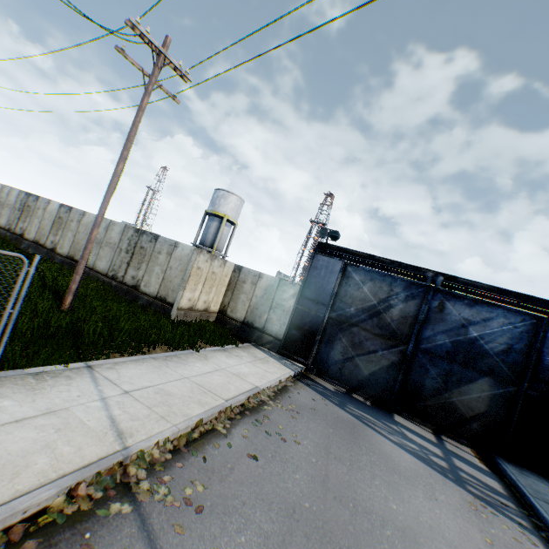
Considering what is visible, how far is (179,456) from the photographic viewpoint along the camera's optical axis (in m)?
4.80

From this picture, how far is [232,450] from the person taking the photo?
214 inches

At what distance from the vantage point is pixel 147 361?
7.70m

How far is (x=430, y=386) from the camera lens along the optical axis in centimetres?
1145

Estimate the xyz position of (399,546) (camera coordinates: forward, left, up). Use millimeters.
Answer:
(4504, -2023, -4416)

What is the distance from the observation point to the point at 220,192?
34.9m

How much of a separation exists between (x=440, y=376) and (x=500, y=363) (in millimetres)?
2169

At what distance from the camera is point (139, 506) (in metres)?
3.63

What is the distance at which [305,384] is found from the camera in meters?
11.3

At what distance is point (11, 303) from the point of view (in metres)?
4.76

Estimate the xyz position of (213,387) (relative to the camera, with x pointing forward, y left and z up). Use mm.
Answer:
(7504, 1657, -3048)

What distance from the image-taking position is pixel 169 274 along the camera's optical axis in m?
13.2

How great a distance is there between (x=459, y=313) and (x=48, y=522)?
43.6ft

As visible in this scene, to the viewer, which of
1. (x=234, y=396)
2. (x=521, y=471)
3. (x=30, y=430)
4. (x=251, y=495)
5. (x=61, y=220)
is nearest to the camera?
(x=30, y=430)

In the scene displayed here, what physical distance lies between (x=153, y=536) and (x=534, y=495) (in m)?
10.4

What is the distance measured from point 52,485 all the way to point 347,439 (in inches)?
264

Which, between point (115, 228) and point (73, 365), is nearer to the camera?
point (73, 365)

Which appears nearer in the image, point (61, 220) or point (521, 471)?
point (521, 471)

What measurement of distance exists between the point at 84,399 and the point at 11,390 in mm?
1059

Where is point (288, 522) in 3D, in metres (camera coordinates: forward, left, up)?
(4.21, -0.20, -3.76)

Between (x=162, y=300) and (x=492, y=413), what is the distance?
14386 millimetres

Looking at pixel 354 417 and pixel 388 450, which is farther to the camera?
pixel 354 417

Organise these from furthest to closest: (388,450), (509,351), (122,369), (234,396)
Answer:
1. (509,351)
2. (388,450)
3. (234,396)
4. (122,369)
